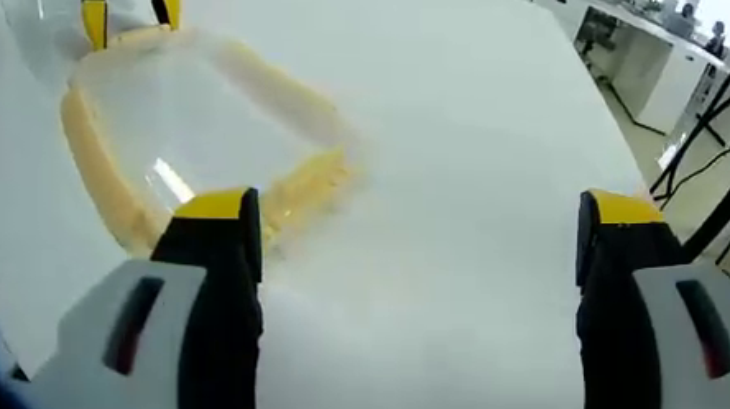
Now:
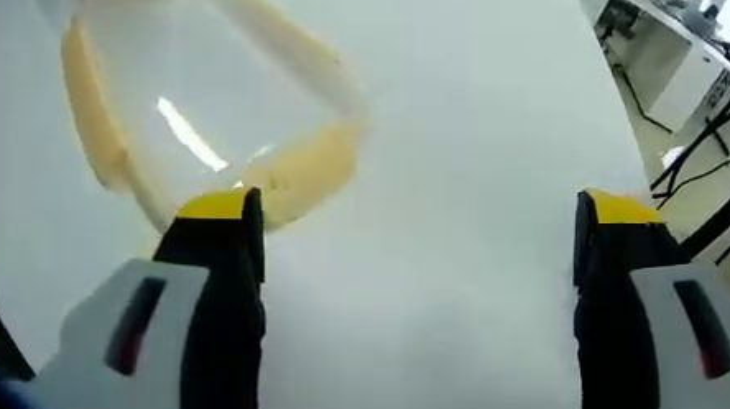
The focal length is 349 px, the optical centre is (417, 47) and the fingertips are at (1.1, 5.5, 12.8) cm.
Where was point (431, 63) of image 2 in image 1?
[419, 100]
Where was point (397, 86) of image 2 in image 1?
[388, 124]
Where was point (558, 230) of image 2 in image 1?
[561, 243]
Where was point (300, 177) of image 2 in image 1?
[297, 211]
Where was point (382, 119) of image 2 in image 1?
[374, 152]
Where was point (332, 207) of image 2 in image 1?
[330, 236]
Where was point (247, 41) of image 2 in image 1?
[242, 95]
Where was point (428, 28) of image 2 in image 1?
[413, 68]
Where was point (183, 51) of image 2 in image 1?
[180, 109]
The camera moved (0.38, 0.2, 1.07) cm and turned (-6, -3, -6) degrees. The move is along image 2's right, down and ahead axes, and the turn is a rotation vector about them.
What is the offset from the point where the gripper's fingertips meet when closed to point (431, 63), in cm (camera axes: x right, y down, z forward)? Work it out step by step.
Same point in image 1: (419, 100)
Lens distortion: small
Corrected for the turn = (419, 100) rotated by (6, 3, 6) degrees = (434, 64)
Parallax in x = 434 − 431 = 3 px, too small to triangulate
Depth ≈ 29.0 cm
Right of the camera = (x − centre x) × depth ÷ focal length = (431 − 417) × 29.0 ÷ 349 = 1.2 cm
Down from the camera = (y − centre y) × depth ÷ focal length = (63 − 47) × 29.0 ÷ 349 = 1.3 cm
From the fingertips = (right, down, depth) − fingertips = (1.2, 1.3, 29.0) − (1.1, 5.5, 12.8) = (0.1, -4.2, 16.2) cm
Between the fingers? no
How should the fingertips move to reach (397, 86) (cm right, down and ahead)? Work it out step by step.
Same point in image 1: (388, 124)
Lens distortion: small
Corrected for the turn = (388, 124) rotated by (6, 3, 6) degrees = (401, 84)
Parallax in x = 401 − 397 = 4 px, too small to triangulate
Depth ≈ 24.3 cm
Right of the camera = (x − centre x) × depth ÷ focal length = (397 − 417) × 24.3 ÷ 349 = -1.4 cm
Down from the camera = (y − centre y) × depth ÷ focal length = (86 − 47) × 24.3 ÷ 349 = 2.7 cm
From the fingertips = (right, down, depth) − fingertips = (-1.4, 2.7, 24.3) − (1.1, 5.5, 12.8) = (-2.5, -2.8, 11.5) cm
Between the fingers? no
